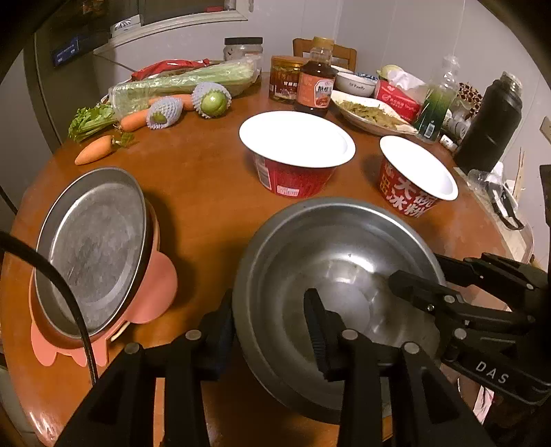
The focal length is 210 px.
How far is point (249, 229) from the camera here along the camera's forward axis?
0.589 feet

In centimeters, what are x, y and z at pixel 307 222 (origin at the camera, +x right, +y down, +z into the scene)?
(2.2, -1.2, 14.2)

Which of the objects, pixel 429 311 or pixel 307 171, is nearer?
pixel 429 311

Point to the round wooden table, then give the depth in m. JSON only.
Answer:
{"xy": [199, 192], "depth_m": 0.200}

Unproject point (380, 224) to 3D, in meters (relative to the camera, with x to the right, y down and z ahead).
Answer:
(0.081, -0.012, 0.146)

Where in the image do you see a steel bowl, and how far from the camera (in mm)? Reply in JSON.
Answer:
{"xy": [330, 275], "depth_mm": 158}

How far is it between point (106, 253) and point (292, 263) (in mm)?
145

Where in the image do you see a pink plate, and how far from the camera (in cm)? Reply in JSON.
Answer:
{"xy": [155, 292], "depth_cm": 10.6}

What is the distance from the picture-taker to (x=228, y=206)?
192mm

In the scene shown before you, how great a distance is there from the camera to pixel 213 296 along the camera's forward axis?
145 millimetres

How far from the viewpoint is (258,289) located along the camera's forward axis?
119 mm

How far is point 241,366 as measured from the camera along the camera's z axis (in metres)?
0.120

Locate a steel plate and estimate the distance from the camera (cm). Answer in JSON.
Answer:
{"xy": [93, 247], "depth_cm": 12.7}

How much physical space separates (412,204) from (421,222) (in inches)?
1.51

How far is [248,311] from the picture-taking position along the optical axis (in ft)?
0.325

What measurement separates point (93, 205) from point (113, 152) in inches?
6.94

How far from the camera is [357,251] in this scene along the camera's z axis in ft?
0.520

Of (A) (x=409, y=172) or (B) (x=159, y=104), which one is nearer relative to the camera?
(A) (x=409, y=172)

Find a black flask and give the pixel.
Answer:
[489, 127]

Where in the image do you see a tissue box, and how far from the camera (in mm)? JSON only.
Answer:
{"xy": [399, 98], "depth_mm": 340}

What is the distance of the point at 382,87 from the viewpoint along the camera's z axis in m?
0.344

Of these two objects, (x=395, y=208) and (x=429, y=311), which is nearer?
(x=429, y=311)

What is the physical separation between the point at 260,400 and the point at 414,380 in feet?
0.327
